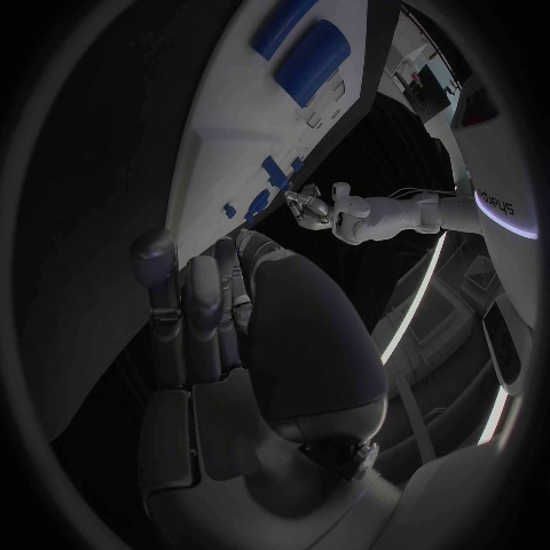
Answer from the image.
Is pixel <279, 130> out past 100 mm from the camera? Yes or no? Yes.
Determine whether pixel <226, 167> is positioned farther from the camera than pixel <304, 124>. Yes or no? No.
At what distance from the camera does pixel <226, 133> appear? 109 mm.
